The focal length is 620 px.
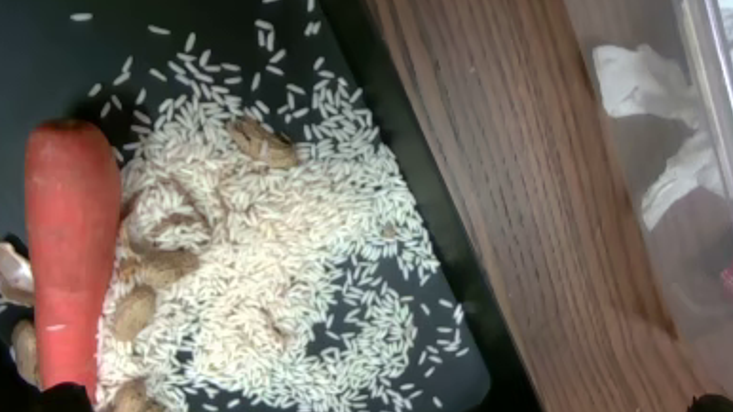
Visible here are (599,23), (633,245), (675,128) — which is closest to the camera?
(675,128)

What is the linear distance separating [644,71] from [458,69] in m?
0.068

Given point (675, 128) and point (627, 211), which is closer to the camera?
point (675, 128)

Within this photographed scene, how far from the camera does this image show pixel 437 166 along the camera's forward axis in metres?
0.248

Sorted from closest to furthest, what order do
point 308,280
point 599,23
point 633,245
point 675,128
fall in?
point 675,128, point 599,23, point 308,280, point 633,245

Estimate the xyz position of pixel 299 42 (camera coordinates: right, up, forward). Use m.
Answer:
(-0.024, 0.060, 0.226)

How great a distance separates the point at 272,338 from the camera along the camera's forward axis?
25.7cm

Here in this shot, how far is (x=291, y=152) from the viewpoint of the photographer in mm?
236

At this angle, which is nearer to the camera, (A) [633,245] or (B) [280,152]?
(B) [280,152]

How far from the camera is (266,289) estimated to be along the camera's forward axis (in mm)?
249

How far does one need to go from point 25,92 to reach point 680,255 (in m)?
0.258

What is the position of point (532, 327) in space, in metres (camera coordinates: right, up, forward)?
(0.076, -0.056, 0.280)

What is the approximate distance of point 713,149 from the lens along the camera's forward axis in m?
0.164

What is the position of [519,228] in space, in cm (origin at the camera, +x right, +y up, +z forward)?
(6.6, -1.0, 26.4)

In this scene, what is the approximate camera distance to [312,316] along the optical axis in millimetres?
257

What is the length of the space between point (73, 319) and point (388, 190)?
0.124 m

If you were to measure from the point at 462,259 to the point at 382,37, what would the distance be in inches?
3.80

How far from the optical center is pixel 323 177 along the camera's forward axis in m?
0.241

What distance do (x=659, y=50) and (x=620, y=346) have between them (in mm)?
154

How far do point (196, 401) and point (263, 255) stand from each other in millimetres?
71

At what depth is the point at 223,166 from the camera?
0.763 feet

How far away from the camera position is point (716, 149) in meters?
0.162

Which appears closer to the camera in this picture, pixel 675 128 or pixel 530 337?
pixel 675 128
